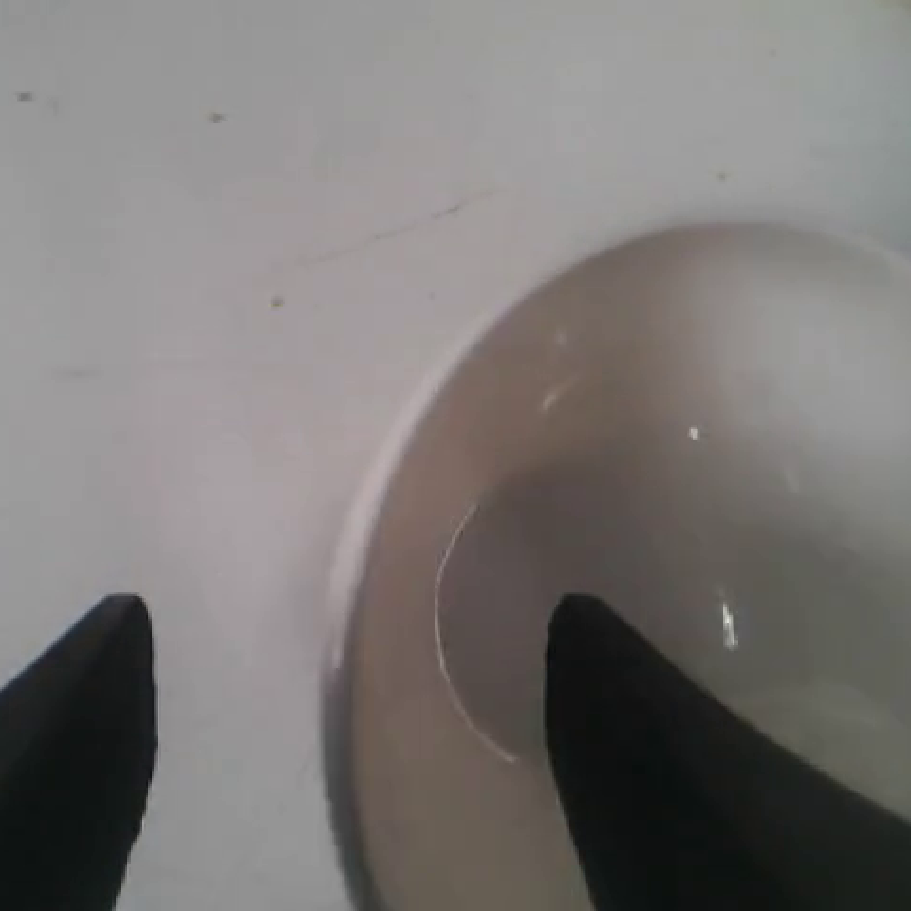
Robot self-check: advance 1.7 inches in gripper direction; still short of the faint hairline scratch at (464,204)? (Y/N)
Y
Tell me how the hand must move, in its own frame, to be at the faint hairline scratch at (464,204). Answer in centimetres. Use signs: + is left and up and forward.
-2.0, 4.8, 6.9
